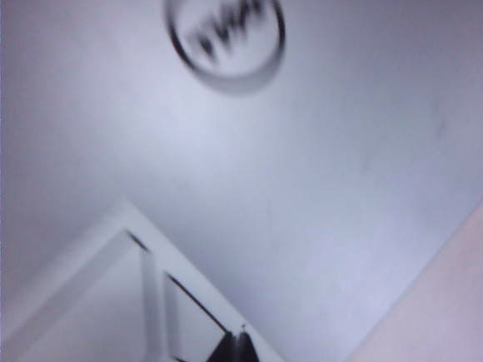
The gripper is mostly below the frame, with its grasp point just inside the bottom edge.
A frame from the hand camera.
side-to-side offset of the lid located at (334,161) from fingertips
Roughly is fine. Spell it out. Right three centimetres
Operator question: how far should I jog the arm left/right and up/down to center on the sticker located at (226,36)? Roughly is fine. Spell it out. Left one centimetre and up seven centimetres
What's the remaining forward stroke to the lid located at (334,161)? Roughly is fine. Spell it out. Six centimetres
Tell me the distance from the viewpoint to the sticker located at (226,36). Roughly is fine. Spell it out. Twelve centimetres
